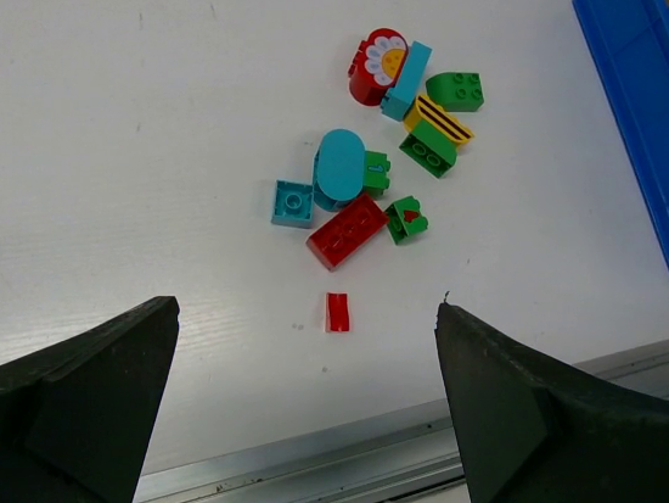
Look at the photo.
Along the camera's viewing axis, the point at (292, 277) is 393 mm out.
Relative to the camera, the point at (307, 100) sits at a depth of 432 mm.
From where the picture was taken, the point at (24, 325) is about 343 mm away.
